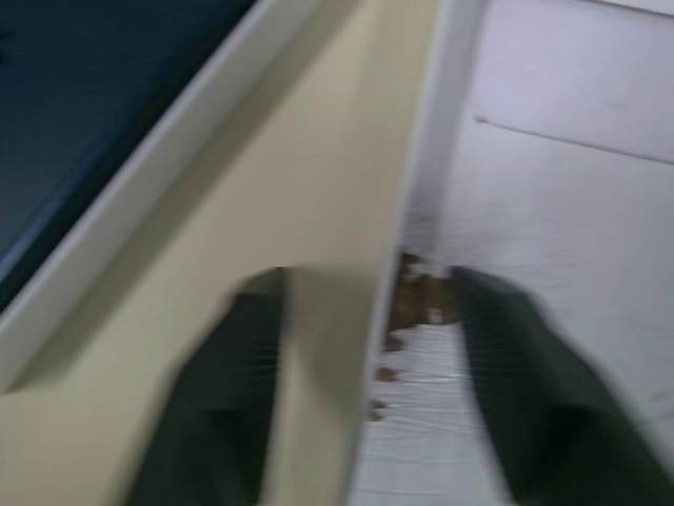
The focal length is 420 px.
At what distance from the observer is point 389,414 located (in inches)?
4.18

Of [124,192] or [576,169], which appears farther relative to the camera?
[576,169]

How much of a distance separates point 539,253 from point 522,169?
2.6 centimetres

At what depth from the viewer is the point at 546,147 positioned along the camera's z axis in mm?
127

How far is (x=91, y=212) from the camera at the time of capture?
8.9 cm

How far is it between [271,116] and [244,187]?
21mm

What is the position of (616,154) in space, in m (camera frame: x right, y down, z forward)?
(0.089, -0.031, 0.129)

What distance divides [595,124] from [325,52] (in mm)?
88

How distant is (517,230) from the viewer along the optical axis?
0.401 ft

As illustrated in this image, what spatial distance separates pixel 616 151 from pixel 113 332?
157 millimetres

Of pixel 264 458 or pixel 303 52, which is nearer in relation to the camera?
pixel 264 458

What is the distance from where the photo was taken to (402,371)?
10.8 centimetres

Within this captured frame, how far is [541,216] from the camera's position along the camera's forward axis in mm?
124

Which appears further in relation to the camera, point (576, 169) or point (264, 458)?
point (576, 169)

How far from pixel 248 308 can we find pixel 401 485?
0.206 ft

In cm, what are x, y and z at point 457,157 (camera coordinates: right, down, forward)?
(3.7, -2.8, 12.3)

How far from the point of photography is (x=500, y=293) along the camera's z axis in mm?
81

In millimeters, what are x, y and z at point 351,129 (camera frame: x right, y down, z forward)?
(6, -35, 116)

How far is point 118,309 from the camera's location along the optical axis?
0.353ft

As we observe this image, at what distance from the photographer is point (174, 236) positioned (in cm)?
11.2
